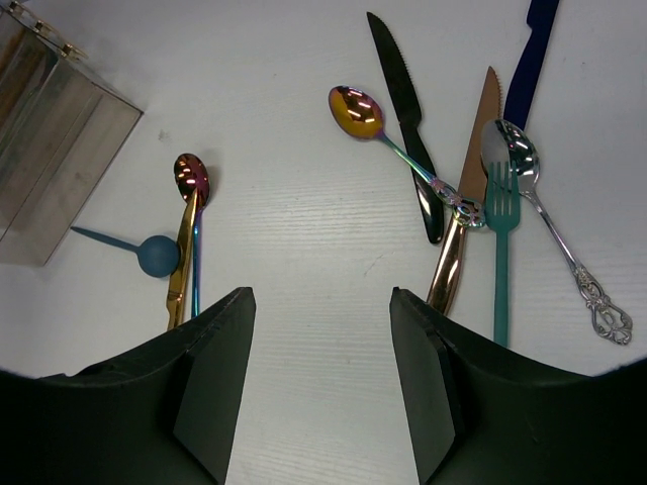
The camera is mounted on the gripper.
Which lies at the greater depth: the table at (303,303) or point (633,336)?
=> table at (303,303)
What's the depth to point (524,319)? In centimetres, please. Round it. Number only.
=> 26
Roughly how far is point (290,107) from the table at (303,303) in the actual scene? In centimetres, please. Round it. Number only.
=> 18
the depth at point (495,320)? In centimetres, please. Round it. Number only.
=> 27
Which sits in front relative to the camera, point (290,107) or point (78,268)?
=> point (290,107)
